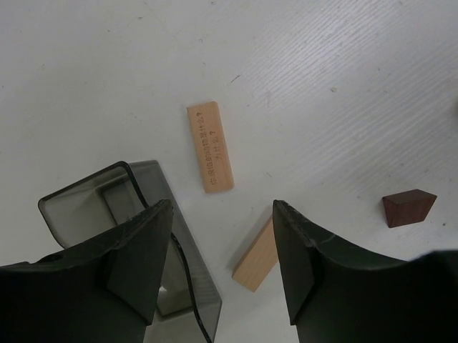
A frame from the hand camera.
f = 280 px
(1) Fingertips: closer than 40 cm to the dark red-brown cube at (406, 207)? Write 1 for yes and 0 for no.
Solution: 1
